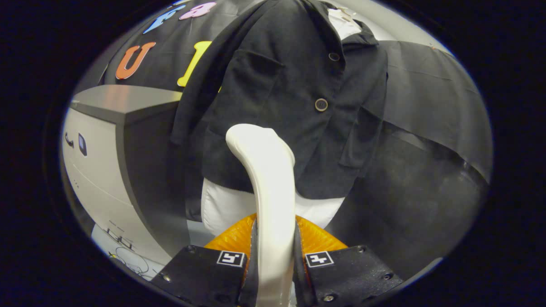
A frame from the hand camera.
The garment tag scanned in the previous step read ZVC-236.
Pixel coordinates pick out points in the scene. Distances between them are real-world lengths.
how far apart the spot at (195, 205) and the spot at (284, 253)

~99.6 centimetres

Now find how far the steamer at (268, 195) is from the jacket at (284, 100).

~14.7 centimetres

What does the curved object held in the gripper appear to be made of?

It appears to be made of smooth, hard plastic.

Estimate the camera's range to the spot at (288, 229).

~10.0 centimetres

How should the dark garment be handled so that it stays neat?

Gently, without pulling or creasing it.

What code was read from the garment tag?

The garment tag read ZVC-236.

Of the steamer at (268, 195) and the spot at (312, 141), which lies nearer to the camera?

The steamer at (268, 195)

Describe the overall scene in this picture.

A gripper with orange pads holds a curved white handheld tool in front of a dark buttoned jacket with something white beneath it. Dark fabric covers the background, with colourful letters at the upper left. A pale grey box-shaped object stands on the left.

